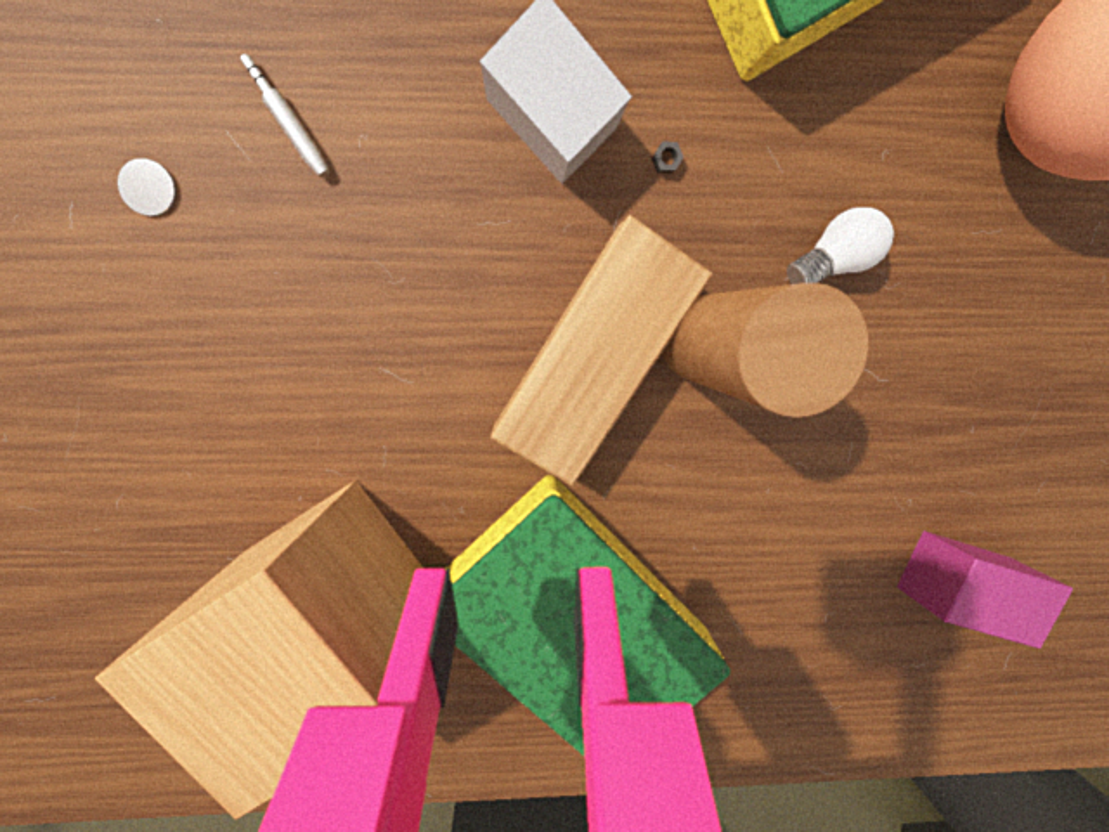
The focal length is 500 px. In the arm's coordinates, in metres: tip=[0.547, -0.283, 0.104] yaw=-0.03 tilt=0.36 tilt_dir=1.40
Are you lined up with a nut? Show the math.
Nut: at (673, 151)
Spot straight below the gripper: (517, 497)
Offset right in the image: about 0.060 m
Offset up in the image: about 0.136 m
Image right, in the arm's axes = (cos(yaw), sin(yaw)) = (cos(-0.03), sin(-0.03)) = (1.000, -0.030)
Image up, in the arm's axes = (-sin(yaw), cos(yaw)) = (0.030, 1.000)
Move = offset right * image right + offset up * image up = 0.060 * (1.000, -0.030) + 0.136 * (0.030, 1.000) = (0.064, 0.134) m
Goal = tip + move = (0.547, -0.283) + (0.064, 0.134) = (0.611, -0.149) m
Length of the move = sqrt(0.064^2 + 0.134^2) = 0.148 m
Lined up (within 0.02 m)? 0.148 >= 0.02, so no
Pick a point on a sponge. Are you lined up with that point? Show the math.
Sponge: at (538, 612)
Spot straight below the gripper: (517, 497)
Offset right in the image: about 0.007 m
Offset up in the image: about -0.036 m
Image right, in the arm's axes = (cos(yaw), sin(yaw)) = (cos(-0.03), sin(-0.03)) = (1.000, -0.030)
Image up, in the arm's axes = (-sin(yaw), cos(yaw)) = (0.030, 1.000)
Move = offset right * image right + offset up * image up = 0.007 * (1.000, -0.030) + (-0.036) * (0.030, 1.000) = (0.006, -0.036) m
Goal = tip + move = (0.547, -0.283) + (0.006, -0.036) = (0.553, -0.319) m
Length of the move = sqrt(0.006^2 + (-0.036)^2) = 0.036 m
Lined up (within 0.02 m)? 0.036 >= 0.02, so no
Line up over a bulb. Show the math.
Bulb: at (846, 247)
Spot straight below the gripper: (517, 497)
Offset right in the image: about 0.121 m
Offset up in the image: about 0.100 m
Image right, in the arm's axes = (cos(yaw), sin(yaw)) = (cos(-0.03), sin(-0.03)) = (1.000, -0.030)
Image up, in the arm's axes = (-sin(yaw), cos(yaw)) = (0.030, 1.000)
Move = offset right * image right + offset up * image up = 0.121 * (1.000, -0.030) + 0.100 * (0.030, 1.000) = (0.124, 0.096) m
Goal = tip + move = (0.547, -0.283) + (0.124, 0.096) = (0.671, -0.187) m
Length of the move = sqrt(0.124^2 + 0.096^2) = 0.157 m
Lined up before the move (within 0.02 m)? 0.157 >= 0.02, so no
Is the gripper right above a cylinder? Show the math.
Cylinder: at (773, 345)
Spot straight below the gripper: (517, 497)
Offset right in the image: about 0.068 m
Offset up in the image: about 0.068 m
Image right, in the arm's axes = (cos(yaw), sin(yaw)) = (cos(-0.03), sin(-0.03)) = (1.000, -0.030)
Image up, in the arm's axes = (-sin(yaw), cos(yaw)) = (0.030, 1.000)
Move = offset right * image right + offset up * image up = 0.068 * (1.000, -0.030) + 0.068 * (0.030, 1.000) = (0.070, 0.066) m
Goal = tip + move = (0.547, -0.283) + (0.070, 0.066) = (0.617, -0.217) m
Length of the move = sqrt(0.070^2 + 0.066^2) = 0.096 m
Lined up (within 0.02 m)? 0.096 >= 0.02, so no
